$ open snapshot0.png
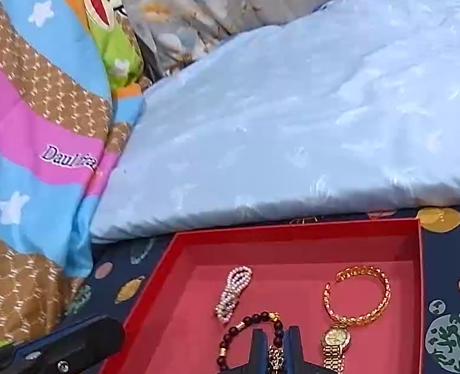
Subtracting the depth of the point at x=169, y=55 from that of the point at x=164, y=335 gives -32.6 inches.
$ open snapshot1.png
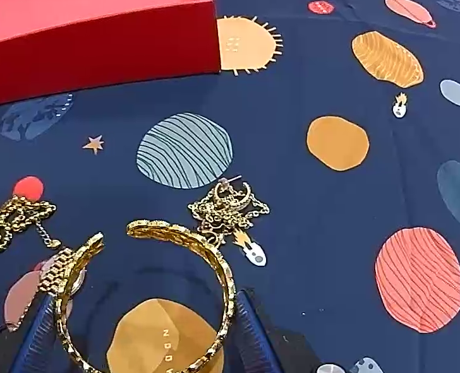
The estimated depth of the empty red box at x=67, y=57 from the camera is 8.1 inches.
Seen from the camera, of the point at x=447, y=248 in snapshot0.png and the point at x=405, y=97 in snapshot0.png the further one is the point at x=405, y=97 in snapshot0.png.
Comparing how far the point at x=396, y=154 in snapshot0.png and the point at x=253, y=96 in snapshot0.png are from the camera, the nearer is the point at x=396, y=154 in snapshot0.png.
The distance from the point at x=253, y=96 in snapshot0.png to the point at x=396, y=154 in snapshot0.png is 13.5 inches.
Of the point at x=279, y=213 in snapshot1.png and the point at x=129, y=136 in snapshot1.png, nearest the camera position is the point at x=279, y=213 in snapshot1.png.
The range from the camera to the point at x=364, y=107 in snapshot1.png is 8.5 inches.
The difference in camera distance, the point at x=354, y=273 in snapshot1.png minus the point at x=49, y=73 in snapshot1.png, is -2.1 inches.
